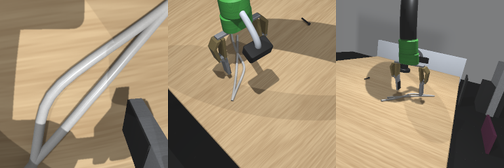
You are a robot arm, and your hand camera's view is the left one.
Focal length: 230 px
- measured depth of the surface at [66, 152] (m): 0.147
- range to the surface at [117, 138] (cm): 15.2
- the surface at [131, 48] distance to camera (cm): 12.7
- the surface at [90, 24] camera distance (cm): 12.3
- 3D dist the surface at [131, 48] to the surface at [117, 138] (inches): 2.5
